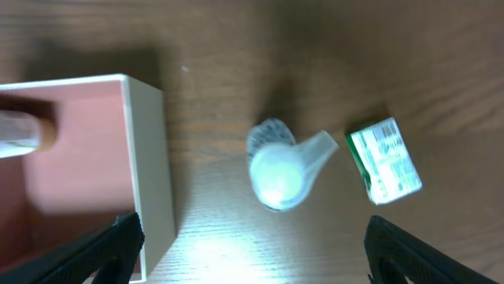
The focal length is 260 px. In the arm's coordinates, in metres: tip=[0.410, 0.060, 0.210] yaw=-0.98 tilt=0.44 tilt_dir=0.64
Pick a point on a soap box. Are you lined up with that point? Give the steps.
Soap box: at (382, 158)
Spot straight below the gripper: (253, 189)
Error right in the picture ≈ 0.143 m
Error up in the picture ≈ 0.018 m
Picture right, in the arm's axes = (cos(yaw), sin(yaw)) = (cos(-0.98), sin(-0.98)) = (0.557, -0.830)
Picture up, in the arm's axes = (-sin(yaw), cos(yaw)) = (0.830, 0.557)
Move = error right × picture right + error up × picture up = 0.143 × (0.557, -0.830) + 0.018 × (0.830, 0.557) = (0.095, -0.109) m
New position = tip + move = (0.410, 0.060) + (0.095, -0.109) = (0.505, -0.049) m
Length of the move = √(0.095² + (-0.109)²) = 0.145 m
Lined up (within 0.02 m)? 0.145 ≥ 0.02, so no
